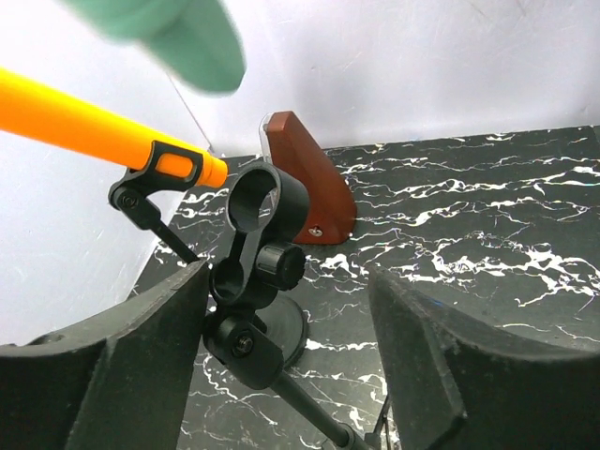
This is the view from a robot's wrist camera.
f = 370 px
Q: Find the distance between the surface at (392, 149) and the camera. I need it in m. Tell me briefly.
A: I'd estimate 0.649 metres.
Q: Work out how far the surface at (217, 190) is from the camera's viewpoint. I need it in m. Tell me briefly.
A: 0.738 metres from the camera.
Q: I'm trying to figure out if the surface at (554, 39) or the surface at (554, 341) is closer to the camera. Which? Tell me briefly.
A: That's the surface at (554, 341).
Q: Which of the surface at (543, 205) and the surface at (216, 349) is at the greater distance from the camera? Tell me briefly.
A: the surface at (543, 205)
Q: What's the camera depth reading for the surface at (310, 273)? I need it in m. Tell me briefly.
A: 0.538 metres or so.
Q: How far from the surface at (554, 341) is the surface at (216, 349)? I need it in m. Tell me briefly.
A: About 0.395 metres apart.
